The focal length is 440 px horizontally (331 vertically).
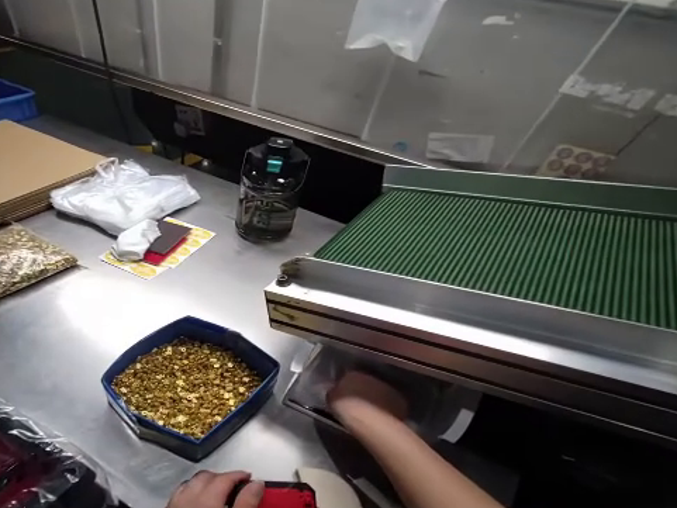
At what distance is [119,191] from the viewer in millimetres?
755

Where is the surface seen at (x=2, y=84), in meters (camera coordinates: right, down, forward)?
(-0.859, -0.580, 1.036)

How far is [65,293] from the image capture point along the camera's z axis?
58.6 centimetres

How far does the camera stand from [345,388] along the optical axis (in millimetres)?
460

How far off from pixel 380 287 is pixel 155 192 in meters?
0.536

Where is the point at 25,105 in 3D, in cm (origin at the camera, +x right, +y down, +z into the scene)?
(-77.7, -49.3, 101.2)

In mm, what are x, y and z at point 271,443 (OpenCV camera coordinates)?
(-78, 295, 477)

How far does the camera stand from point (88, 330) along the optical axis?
53.2 centimetres

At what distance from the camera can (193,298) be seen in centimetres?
63.1

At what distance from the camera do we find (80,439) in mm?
407

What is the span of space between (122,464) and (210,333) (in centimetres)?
21.5

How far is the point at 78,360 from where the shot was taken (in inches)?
19.10

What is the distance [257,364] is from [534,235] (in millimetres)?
413

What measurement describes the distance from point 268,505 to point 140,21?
1.016 meters

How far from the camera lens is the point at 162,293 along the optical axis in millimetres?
626

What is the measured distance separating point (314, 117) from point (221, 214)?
27.3cm

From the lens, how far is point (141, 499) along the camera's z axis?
0.384m

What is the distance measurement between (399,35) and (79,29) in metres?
0.637
